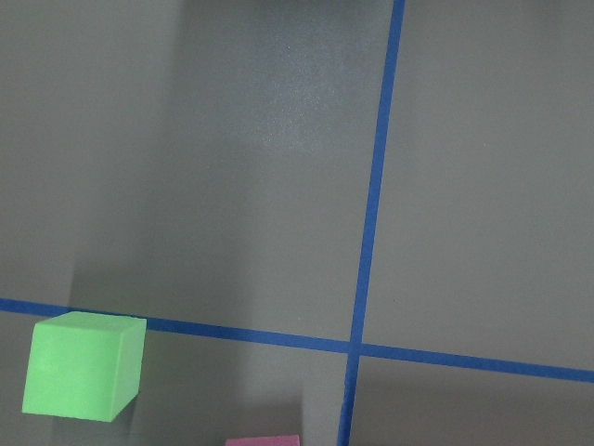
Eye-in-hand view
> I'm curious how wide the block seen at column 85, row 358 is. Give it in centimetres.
7.8 cm.
